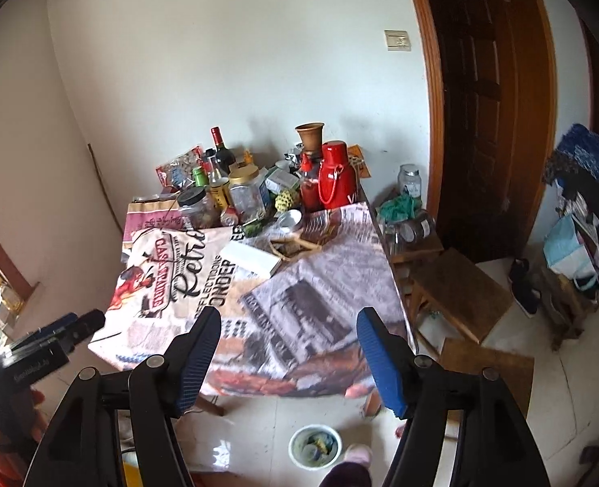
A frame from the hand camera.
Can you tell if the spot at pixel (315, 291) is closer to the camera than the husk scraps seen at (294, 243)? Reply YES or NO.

YES

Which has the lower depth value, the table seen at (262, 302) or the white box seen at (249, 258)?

the table

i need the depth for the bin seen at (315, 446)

732 mm

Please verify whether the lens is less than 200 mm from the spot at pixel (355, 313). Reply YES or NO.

NO

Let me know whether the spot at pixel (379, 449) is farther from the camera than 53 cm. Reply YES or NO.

YES

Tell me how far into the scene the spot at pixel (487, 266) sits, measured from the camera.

1227 mm

